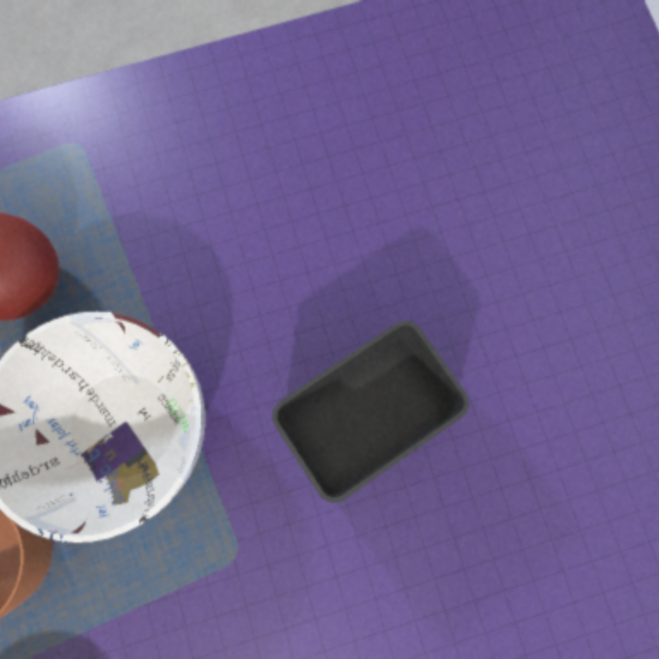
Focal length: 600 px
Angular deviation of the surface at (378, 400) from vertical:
90 deg
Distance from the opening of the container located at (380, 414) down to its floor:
0.051 metres
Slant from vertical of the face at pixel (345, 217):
90 deg
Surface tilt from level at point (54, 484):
52 deg
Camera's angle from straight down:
11 deg
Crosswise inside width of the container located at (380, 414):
0.059 metres
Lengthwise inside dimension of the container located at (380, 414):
0.093 metres
